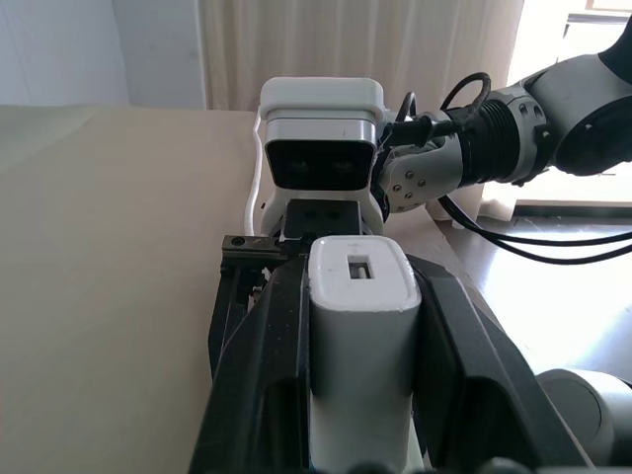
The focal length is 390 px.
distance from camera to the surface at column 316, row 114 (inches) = 5.7
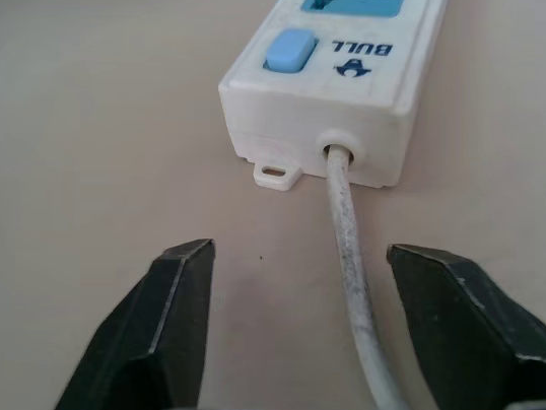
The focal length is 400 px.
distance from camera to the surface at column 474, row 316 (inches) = 2.6
